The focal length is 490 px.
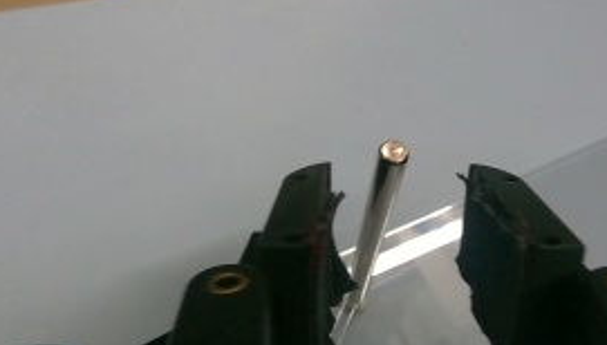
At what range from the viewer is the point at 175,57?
213mm

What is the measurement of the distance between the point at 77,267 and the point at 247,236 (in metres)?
0.051

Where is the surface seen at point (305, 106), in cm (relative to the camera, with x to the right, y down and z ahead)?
(0.1, -2.7, 19.9)

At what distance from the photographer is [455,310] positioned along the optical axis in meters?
0.147

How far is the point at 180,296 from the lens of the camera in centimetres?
14.7

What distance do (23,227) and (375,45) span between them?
0.157m

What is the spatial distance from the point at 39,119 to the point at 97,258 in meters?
0.065

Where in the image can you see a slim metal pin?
[379, 216]

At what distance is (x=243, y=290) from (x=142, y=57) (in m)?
0.166

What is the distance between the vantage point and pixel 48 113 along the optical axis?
7.46 inches

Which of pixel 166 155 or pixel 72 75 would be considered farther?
pixel 72 75

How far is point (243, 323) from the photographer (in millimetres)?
63

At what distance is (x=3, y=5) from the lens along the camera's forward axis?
0.256 meters

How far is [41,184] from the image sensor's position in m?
0.170

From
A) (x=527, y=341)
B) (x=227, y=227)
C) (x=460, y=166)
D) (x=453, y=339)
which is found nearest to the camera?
(x=527, y=341)

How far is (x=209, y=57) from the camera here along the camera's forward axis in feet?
0.702

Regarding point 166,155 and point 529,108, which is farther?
point 529,108

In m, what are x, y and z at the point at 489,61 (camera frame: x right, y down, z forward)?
(0.089, -0.053, 0.225)
